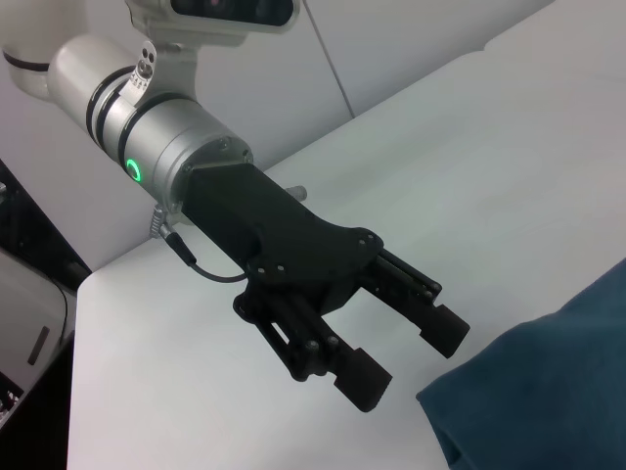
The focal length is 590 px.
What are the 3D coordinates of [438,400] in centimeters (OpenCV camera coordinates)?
(6.1, 8.3, 30.1)

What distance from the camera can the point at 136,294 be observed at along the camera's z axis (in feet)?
2.05

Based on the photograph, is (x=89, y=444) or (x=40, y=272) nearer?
(x=89, y=444)

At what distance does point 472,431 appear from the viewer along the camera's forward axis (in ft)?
0.93

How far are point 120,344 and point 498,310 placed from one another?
0.35 meters

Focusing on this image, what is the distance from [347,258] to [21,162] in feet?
1.62

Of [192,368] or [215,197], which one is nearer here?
[215,197]

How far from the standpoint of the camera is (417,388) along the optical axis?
365mm

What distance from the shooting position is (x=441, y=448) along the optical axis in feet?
1.01

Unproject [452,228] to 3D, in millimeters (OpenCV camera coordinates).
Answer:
(108, -7, 477)

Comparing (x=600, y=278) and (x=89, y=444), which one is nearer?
(x=600, y=278)

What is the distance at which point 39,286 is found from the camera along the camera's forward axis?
155.5 cm

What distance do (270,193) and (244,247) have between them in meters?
0.04

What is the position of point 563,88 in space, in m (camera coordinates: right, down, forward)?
(0.237, -0.144, 0.579)

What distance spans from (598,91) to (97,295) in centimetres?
55.1

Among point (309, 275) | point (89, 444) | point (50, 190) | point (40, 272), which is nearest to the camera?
point (309, 275)

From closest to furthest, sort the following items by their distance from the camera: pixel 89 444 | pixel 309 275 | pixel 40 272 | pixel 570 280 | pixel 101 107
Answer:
pixel 309 275, pixel 101 107, pixel 570 280, pixel 89 444, pixel 40 272

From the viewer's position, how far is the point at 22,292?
1.54 meters

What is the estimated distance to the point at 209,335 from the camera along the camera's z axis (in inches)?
20.00

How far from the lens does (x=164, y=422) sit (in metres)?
0.44

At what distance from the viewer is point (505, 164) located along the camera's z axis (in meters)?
0.52

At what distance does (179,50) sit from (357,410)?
0.23 meters

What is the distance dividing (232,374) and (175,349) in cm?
8.5
